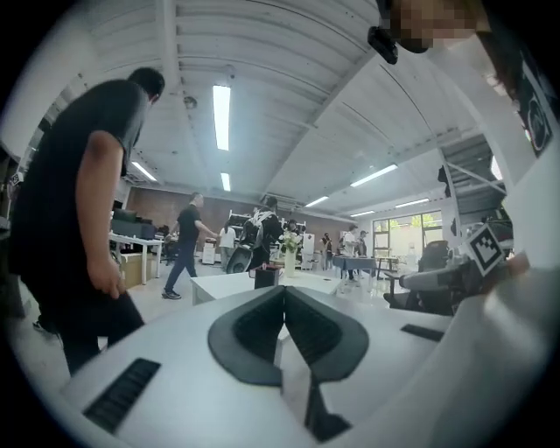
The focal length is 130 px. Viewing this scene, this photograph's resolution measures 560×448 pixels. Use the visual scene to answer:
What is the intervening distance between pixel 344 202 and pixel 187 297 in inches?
224.98

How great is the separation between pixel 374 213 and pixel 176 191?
814.8 cm

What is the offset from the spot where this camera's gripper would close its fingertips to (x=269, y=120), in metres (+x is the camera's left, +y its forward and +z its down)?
(0.214, 1.735, -1.749)

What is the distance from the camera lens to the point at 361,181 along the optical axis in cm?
286.9

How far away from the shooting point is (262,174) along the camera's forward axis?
3.700 meters

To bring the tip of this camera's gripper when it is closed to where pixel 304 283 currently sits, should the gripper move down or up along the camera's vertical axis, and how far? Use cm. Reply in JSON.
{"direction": "down", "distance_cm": 32.1}

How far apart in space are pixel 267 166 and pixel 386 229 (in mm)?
5313

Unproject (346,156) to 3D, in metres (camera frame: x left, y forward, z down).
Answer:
(-1.414, 2.516, -1.457)

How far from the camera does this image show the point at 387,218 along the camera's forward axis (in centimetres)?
473.7

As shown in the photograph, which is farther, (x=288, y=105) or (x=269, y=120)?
(x=269, y=120)

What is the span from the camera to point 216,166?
3.299m

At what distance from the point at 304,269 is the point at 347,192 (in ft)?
10.840

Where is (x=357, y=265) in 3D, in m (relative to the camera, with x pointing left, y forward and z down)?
(-1.666, 2.603, 0.933)

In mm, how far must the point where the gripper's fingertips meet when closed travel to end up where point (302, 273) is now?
1038

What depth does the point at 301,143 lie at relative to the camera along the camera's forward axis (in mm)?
2136

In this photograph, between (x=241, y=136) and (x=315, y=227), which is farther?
(x=315, y=227)

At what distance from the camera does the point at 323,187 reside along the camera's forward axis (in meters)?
4.198

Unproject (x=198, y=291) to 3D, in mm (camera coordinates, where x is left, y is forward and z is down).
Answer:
(398, 529, 328)

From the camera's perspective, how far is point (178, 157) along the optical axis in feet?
8.927

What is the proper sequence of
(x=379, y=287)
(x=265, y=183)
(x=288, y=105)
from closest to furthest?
1. (x=288, y=105)
2. (x=379, y=287)
3. (x=265, y=183)

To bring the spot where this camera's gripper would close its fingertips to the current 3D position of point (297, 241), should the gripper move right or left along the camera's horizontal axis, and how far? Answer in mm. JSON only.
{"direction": "right", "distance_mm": 98}

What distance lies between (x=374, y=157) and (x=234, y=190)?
14.754 feet

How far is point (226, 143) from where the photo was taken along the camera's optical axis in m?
1.899

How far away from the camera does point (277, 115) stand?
1.689 metres

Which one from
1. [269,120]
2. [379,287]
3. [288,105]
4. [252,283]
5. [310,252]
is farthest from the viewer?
[310,252]

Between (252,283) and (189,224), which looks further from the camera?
(189,224)

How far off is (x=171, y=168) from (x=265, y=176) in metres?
2.990
